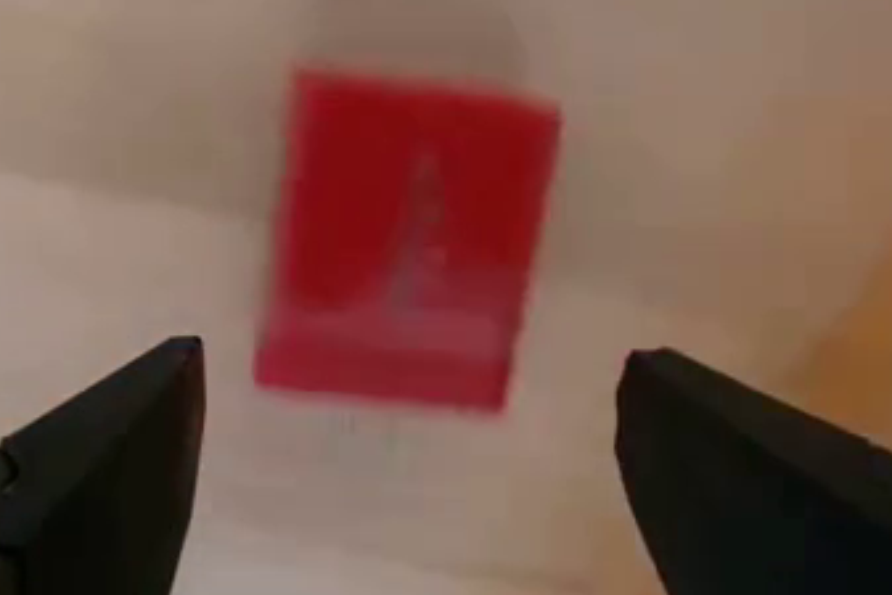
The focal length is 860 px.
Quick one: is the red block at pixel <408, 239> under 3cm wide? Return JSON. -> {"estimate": false}
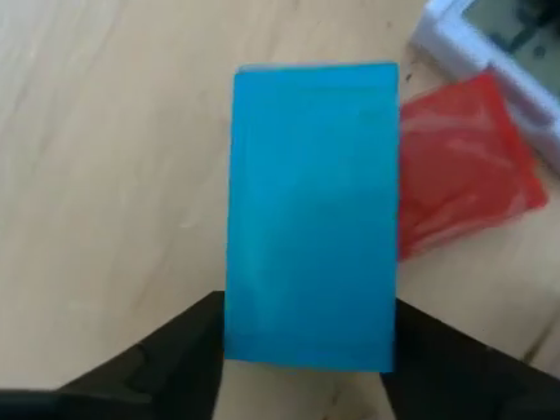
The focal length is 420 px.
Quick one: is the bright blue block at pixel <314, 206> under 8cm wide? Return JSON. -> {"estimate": true}
